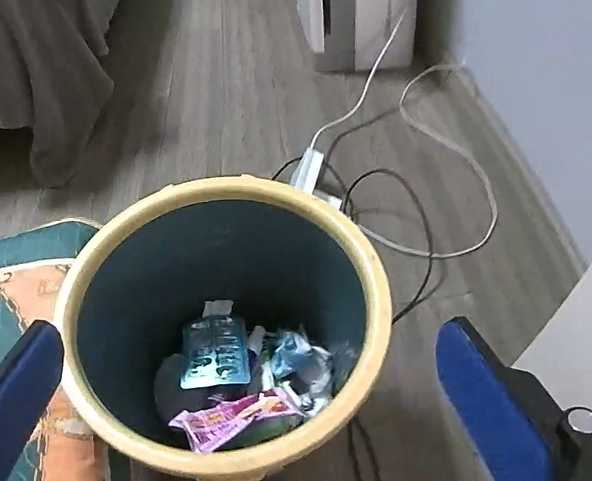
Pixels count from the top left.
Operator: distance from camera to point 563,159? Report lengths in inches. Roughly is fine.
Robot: ~23 in
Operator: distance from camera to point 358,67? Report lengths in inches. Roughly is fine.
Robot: ~40 in
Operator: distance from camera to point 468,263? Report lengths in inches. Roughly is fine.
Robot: ~27 in
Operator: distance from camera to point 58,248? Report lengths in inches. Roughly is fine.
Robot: ~16 in
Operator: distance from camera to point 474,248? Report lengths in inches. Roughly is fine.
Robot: ~27 in
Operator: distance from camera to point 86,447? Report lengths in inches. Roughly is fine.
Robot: ~12 in
